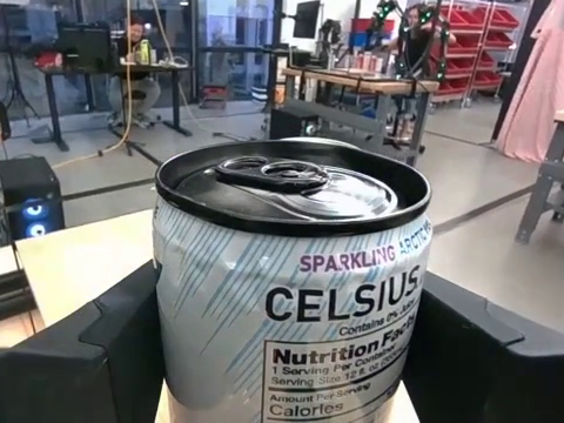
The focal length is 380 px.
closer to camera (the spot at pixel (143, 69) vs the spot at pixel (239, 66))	The spot at pixel (143, 69).
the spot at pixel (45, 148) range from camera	3.45 m.
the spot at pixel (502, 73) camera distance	5.98 m.
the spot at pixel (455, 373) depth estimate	0.07 m.
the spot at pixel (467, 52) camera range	5.51 m.
